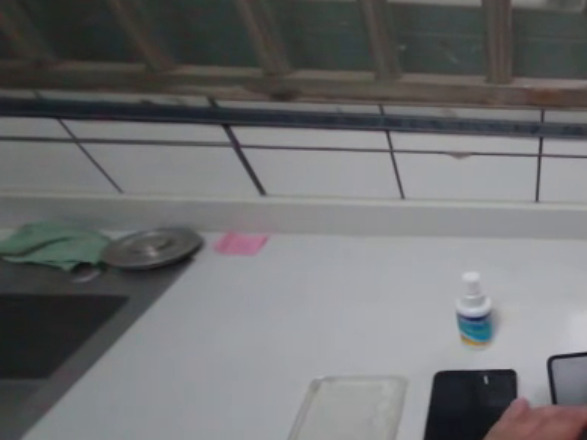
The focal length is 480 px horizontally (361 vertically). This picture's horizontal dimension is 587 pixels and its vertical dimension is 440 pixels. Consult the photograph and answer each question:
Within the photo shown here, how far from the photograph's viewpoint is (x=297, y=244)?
61.7 cm

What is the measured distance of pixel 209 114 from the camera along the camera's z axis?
0.56 meters

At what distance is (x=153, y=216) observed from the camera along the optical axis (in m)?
0.67

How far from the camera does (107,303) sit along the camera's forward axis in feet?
1.95

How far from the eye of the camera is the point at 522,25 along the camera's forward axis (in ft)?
1.70

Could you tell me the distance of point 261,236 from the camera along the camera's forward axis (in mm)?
646

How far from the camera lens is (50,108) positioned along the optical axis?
0.62 meters

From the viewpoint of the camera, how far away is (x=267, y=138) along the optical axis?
556mm
